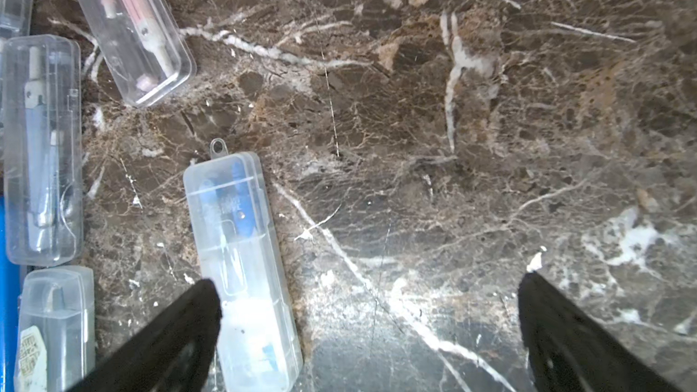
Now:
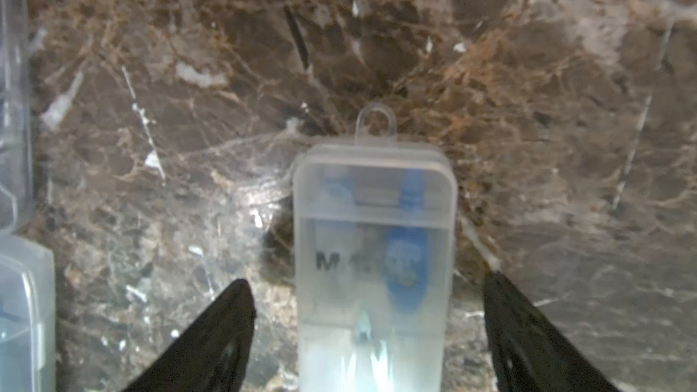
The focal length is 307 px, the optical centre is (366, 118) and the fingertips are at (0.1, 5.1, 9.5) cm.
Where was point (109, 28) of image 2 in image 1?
[114, 143]
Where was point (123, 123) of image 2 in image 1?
[122, 185]
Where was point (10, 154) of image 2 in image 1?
[74, 216]
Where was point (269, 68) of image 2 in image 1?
[179, 139]
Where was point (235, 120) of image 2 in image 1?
[169, 168]
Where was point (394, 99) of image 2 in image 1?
[231, 136]
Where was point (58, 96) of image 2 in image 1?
[94, 181]
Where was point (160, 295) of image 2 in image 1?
[146, 280]
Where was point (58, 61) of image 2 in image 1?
[94, 164]
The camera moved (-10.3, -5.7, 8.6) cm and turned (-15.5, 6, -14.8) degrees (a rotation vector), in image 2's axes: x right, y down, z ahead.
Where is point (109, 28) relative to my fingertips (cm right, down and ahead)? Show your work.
In image 1: (114, 143)
Lens distortion: small
Corrected for the turn = (114, 143) rotated by (15.5, -6, 14.8) degrees = (55, -22)
Shift in x = 55 - 109 = -54 px
Pixels from centre = 55 - 366 = -311 px
Depth = (focal length * move right - pixels from centre * move ahead) / shift = (307 * (-10.3) - (-311) * 8.6) / (-54) = (-3162.1 - (-2674.6)) / (-54) = -487.5 / (-54) = 9.0 cm
Right of the camera ~ -7.5 cm
Down from the camera ~ -2.5 cm
From the fingertips = (right, down, depth) - fingertips = (-7.5, -2.5, 9.0) - (0.1, 5.1, 9.5) = (-7.6, -7.6, -0.5) cm
Between the fingers? no
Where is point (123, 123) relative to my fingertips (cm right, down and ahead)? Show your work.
In image 1: (122, 185)
Lens distortion: small, but non-square pixels can throw off triangulation
Depth by eye ~ 9.7 cm
Right of the camera = (x - centre x) * depth / focal length = (123 - 366) * 9.7 / 307 = -7.7 cm
Down from the camera = (y - centre y) * depth / focal length = (123 - 118) * 9.7 / 307 = 0.2 cm
From the fingertips = (right, down, depth) - fingertips = (-7.7, 0.2, 9.7) - (0.1, 5.1, 9.5) = (-7.8, -4.9, 0.2) cm
Between the fingers? no
